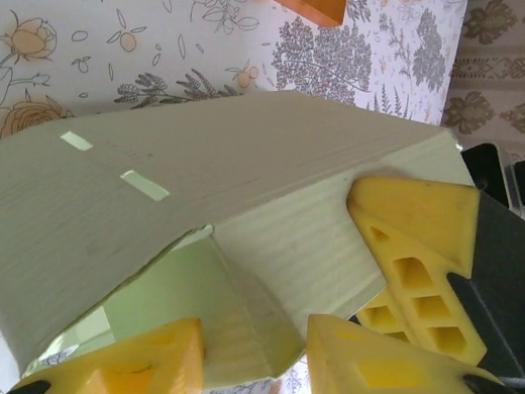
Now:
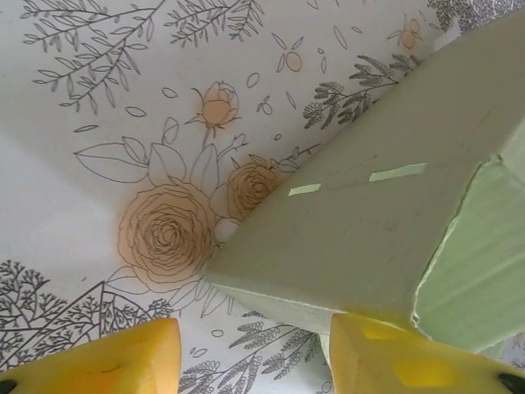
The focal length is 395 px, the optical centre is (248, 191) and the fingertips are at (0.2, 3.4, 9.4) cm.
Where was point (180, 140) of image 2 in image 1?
out of view
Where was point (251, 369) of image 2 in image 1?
out of view
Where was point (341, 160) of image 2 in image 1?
[122, 134]
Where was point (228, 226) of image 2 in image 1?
out of view
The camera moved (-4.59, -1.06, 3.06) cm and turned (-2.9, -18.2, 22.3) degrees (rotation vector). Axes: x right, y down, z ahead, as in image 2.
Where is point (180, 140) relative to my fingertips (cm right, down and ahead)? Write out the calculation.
Same point in image 1: out of view, so can't triangulate
Depth ≈ 15.5 cm
Right of the camera = (x − centre x) × depth / focal length = (180 − 248) × 15.5 / 395 = -2.7 cm
Down from the camera = (y − centre y) × depth / focal length = (140 − 191) × 15.5 / 395 = -2.0 cm
Offset = (right, down, depth) − fingertips = (-2.7, -2.0, 15.5) − (0.2, 3.4, 9.4) = (-2.9, -5.4, 6.1) cm
Between the fingers? no
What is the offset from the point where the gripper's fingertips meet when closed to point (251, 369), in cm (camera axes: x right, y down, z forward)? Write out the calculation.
Same point in image 1: out of view, so can't triangulate
Depth ≈ 17.1 cm
Right of the camera = (x − centre x) × depth / focal length = (251 − 248) × 17.1 / 395 = 0.1 cm
Down from the camera = (y − centre y) × depth / focal length = (369 − 191) × 17.1 / 395 = 7.7 cm
Offset = (right, down, depth) − fingertips = (0.1, 7.7, 17.1) − (0.2, 3.4, 9.4) = (-0.1, 4.3, 7.7) cm
Between the fingers? no
